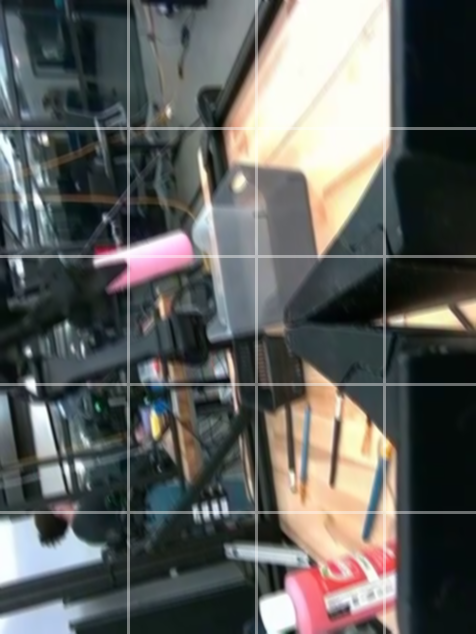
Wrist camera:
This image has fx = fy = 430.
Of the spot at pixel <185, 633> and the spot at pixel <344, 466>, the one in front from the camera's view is the spot at pixel <344, 466>.
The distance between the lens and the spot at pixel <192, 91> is 3931 millimetres.
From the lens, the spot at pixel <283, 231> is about 508 millimetres away.
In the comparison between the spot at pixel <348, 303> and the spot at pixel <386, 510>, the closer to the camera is the spot at pixel <348, 303>.
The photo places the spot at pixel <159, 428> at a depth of 2011 millimetres.
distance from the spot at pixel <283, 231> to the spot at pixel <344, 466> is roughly 289 millimetres
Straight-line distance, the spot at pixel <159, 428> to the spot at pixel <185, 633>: 2373 millimetres.
